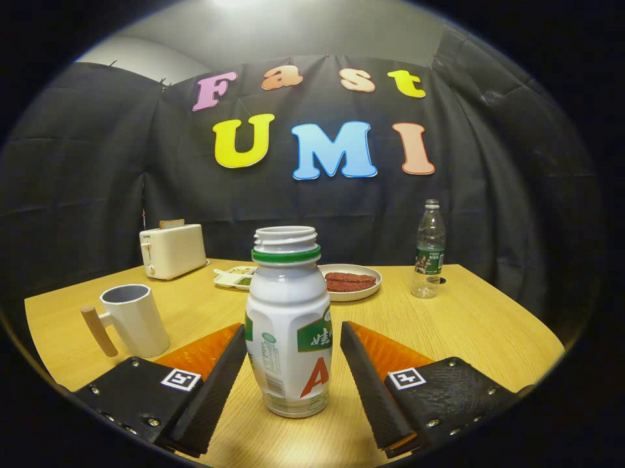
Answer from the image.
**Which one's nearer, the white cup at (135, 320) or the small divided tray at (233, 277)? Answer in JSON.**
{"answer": "white cup"}

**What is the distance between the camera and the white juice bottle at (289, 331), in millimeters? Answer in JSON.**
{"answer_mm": 98}

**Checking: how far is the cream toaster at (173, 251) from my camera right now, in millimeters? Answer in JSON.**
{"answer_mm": 555}

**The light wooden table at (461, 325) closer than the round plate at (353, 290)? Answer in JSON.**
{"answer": true}

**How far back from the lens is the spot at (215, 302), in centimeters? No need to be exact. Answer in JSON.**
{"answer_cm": 41}

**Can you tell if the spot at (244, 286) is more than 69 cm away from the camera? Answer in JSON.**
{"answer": false}

